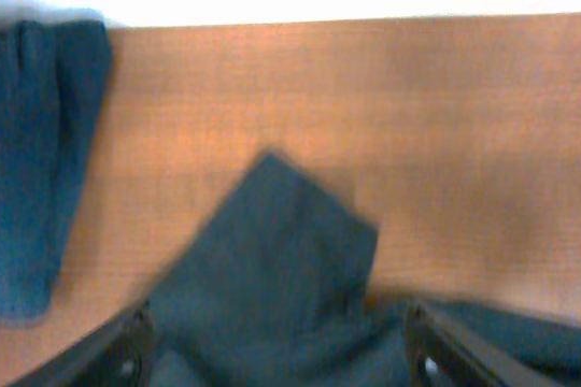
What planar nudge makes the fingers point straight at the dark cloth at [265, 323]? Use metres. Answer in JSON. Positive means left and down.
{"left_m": 0.013, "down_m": 0.138}

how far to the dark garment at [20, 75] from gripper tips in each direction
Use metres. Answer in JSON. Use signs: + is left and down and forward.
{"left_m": 0.213, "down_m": -0.035, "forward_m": 0.224}

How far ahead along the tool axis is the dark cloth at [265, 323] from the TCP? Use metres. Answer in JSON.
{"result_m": 0.129}

